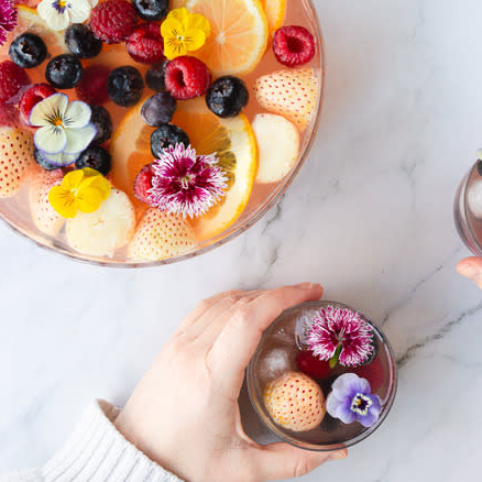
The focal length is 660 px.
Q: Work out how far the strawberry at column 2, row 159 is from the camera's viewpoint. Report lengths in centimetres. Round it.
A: The strawberry at column 2, row 159 sits about 34 cm away.
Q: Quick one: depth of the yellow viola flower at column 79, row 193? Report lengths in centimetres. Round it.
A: The camera is 32 cm from the yellow viola flower at column 79, row 193.
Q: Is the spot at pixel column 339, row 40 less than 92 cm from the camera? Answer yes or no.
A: yes
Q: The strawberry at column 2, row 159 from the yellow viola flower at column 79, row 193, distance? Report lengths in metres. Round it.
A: It comes to 0.05 m.
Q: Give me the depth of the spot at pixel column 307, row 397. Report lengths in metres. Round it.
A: The camera is 0.35 m from the spot at pixel column 307, row 397.
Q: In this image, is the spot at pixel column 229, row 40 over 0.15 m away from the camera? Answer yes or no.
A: yes
